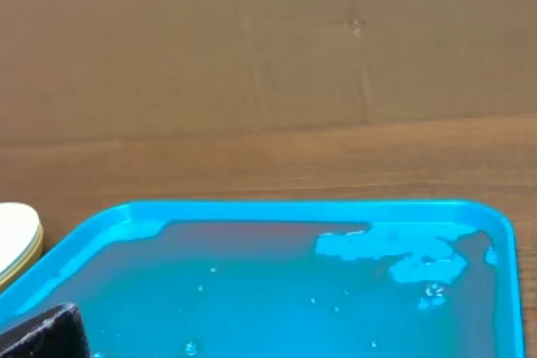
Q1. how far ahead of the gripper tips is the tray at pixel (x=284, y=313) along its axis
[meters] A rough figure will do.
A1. 0.21

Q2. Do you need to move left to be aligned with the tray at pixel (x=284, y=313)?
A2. yes

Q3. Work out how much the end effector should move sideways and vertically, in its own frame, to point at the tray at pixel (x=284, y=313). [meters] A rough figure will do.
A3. 0.03 to the left; 0.19 down

